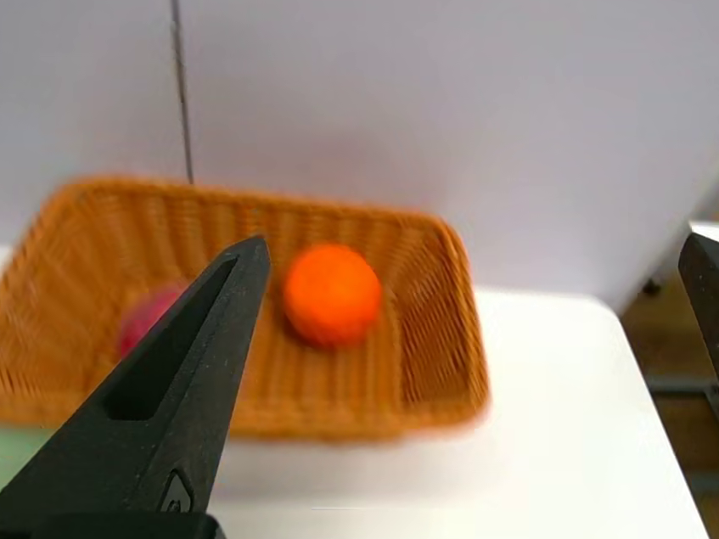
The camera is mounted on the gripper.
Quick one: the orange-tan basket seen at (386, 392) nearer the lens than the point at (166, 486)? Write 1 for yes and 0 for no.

0

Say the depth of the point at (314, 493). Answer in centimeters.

roughly 36.9 cm

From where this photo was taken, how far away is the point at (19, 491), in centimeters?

roughly 7.3 cm

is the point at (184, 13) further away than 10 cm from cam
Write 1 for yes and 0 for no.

1

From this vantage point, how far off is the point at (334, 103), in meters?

roughly 0.385 m

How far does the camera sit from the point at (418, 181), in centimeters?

roughly 43.7 cm

